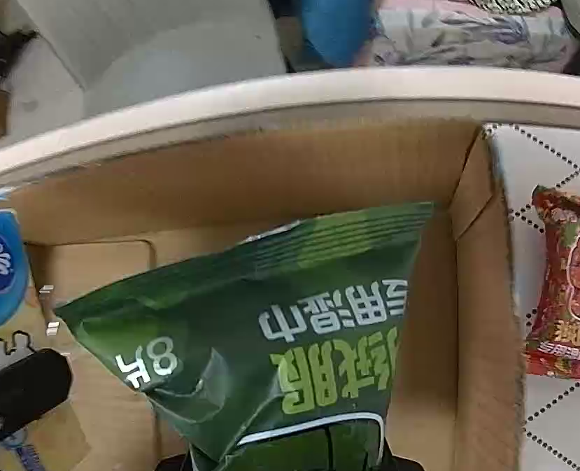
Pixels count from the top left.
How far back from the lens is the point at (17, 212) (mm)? The camera is 244 millimeters from the point at (17, 212).
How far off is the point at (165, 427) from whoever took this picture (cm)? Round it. Depth: 27 centimeters.
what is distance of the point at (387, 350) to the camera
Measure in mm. It's 84 millimeters away.
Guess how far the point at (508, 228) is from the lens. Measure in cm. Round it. It's about 14 centimeters away.
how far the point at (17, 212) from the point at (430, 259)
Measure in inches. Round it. About 10 inches.
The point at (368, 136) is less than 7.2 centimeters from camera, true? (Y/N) N
